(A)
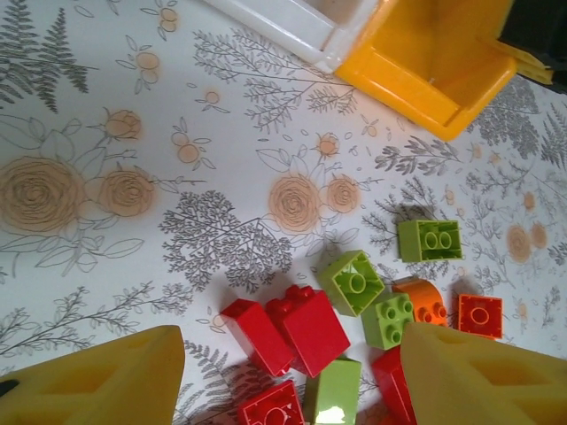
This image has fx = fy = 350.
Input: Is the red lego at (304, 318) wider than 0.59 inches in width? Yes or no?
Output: yes
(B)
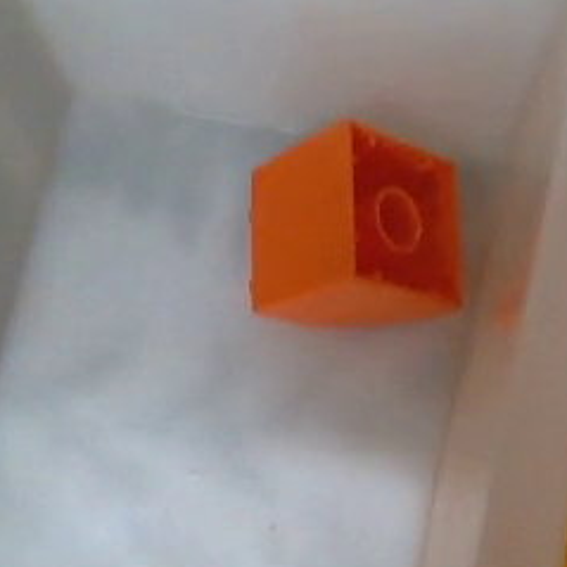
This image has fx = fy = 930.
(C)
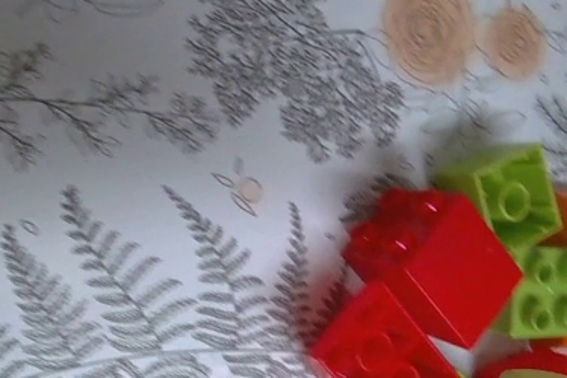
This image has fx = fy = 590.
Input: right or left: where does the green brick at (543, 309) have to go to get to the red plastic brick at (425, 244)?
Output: left
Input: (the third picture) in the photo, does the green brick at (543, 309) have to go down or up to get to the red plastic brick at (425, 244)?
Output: up
